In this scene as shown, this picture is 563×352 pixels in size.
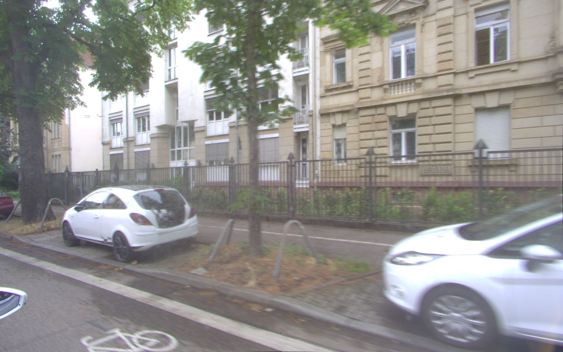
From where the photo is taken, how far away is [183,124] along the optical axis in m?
21.6

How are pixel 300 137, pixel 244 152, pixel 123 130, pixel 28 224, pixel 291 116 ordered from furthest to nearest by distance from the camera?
1. pixel 123 130
2. pixel 244 152
3. pixel 300 137
4. pixel 28 224
5. pixel 291 116

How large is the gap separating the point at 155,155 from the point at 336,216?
57.8ft

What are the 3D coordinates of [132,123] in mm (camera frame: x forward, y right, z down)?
(24026, -12506, -4628)

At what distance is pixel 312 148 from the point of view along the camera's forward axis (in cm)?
1540

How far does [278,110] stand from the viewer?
523 cm

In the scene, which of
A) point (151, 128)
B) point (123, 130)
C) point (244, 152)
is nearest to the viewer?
point (244, 152)

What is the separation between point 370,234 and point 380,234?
0.79 feet

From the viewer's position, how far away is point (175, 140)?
23.6 metres

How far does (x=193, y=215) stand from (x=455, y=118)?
1119 centimetres

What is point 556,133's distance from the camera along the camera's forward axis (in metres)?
10.4

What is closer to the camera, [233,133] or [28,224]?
[28,224]

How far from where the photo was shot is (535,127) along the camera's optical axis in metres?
10.7

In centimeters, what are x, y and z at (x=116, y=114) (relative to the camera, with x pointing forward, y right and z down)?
(2528, -1454, -567)

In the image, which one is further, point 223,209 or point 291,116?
point 223,209

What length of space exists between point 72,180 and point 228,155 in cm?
938

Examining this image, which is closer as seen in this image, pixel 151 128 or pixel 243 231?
pixel 243 231

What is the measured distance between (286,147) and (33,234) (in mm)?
11337

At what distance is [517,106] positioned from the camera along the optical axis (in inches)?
430

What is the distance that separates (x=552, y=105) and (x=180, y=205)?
13.1 metres

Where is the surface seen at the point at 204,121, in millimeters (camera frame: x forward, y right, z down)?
(19581, -5271, -3896)

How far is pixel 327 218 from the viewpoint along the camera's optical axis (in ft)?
31.2

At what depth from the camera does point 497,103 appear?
36.8 feet
